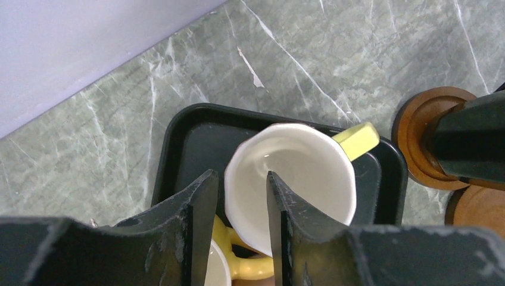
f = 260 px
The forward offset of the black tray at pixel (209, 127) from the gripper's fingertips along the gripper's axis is 10.1 cm.
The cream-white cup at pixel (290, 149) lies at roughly 16.4 cm from the camera.
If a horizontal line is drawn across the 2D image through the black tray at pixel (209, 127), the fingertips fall below it.
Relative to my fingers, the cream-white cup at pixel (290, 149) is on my right.
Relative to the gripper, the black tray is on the left.
